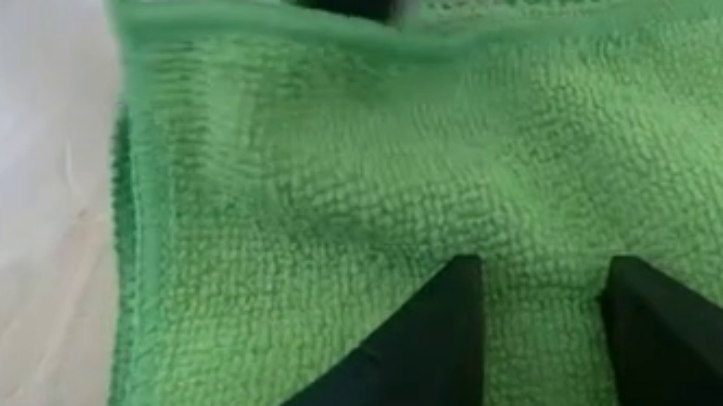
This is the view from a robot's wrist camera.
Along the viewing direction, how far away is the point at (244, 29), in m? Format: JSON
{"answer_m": 0.118}
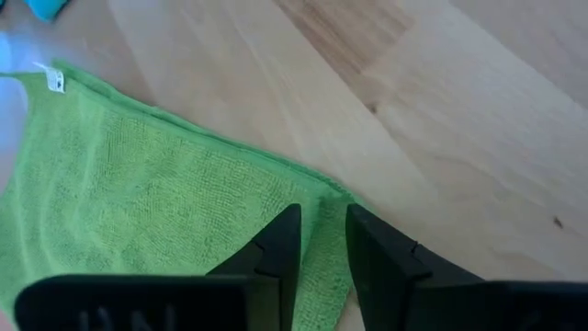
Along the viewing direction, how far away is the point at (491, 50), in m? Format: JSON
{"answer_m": 0.102}
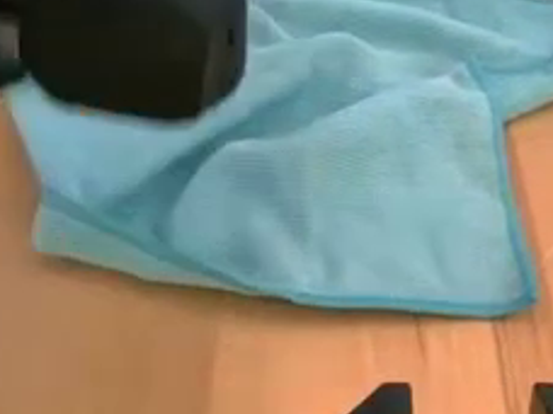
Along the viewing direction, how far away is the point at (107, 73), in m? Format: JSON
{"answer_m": 0.187}
